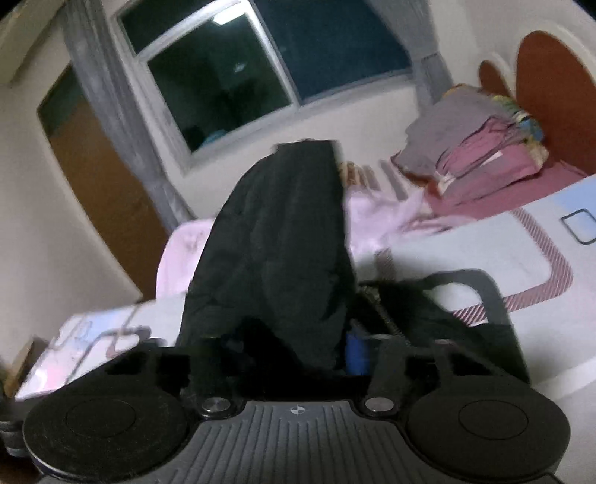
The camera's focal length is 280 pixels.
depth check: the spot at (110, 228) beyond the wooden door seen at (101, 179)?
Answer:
yes
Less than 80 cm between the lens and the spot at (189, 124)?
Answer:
no
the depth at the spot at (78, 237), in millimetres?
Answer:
approximately 1901 mm
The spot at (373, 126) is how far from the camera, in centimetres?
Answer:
approximately 142.0 cm
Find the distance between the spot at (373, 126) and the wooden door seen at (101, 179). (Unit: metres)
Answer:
approximately 2.010 m
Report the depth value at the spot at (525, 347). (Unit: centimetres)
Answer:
approximately 18.3 cm
